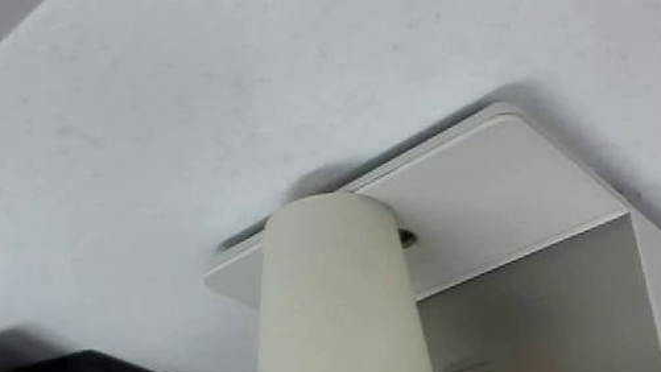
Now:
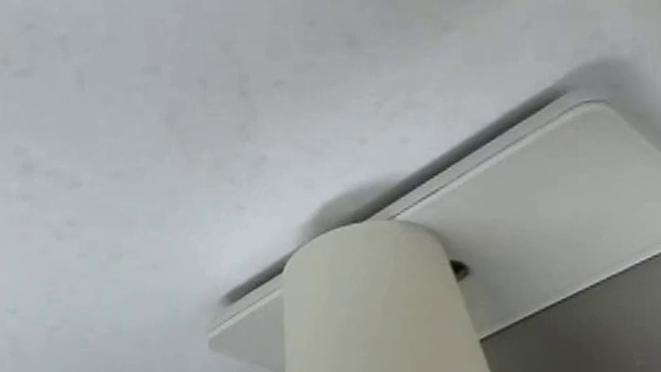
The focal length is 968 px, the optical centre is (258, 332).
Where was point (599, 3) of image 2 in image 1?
[518, 37]
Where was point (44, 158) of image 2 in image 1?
[79, 124]
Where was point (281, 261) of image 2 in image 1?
[264, 220]
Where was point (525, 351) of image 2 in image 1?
[457, 309]
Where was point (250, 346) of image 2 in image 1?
[236, 287]
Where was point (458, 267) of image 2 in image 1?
[406, 235]
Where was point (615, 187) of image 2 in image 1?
[532, 181]
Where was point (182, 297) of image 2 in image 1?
[184, 243]
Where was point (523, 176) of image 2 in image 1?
[456, 167]
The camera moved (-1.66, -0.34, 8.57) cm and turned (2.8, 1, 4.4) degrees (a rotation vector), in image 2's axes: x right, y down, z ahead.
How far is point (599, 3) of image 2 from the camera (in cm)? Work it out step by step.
In image 1: (518, 37)
Lens distortion: small
Without the rotation = (518, 37) rotated by (-2.8, -1, -4.4) degrees = (475, 71)
Shift in x = 475 - 599 = -124 px
Pixels from centre = 475 - 258 = 217 px
Depth = (focal length * move right - pixels from centre * move ahead) / shift = (968 * (-1.66) - 217 * 8.57) / (-124) = (-1606.88 - 1859.69) / (-124) = -3466.57 / (-124) = 28.0 cm
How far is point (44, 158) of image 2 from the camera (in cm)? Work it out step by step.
In image 1: (79, 124)
Lens distortion: small
Without the rotation = (79, 124) rotated by (-2.8, -1, -4.4) degrees = (50, 187)
Shift in y = 187 - 158 = 29 px
Pixels from centre = 187 - 332 = -145 px
Depth = (focal length * move down - pixels from centre * move ahead) / shift = (968 * (-0.34) - (-145) * 8.57) / 29 = (-329.12 - (-1242.65)) / 29 = 913.53 / 29 = 31.5 cm
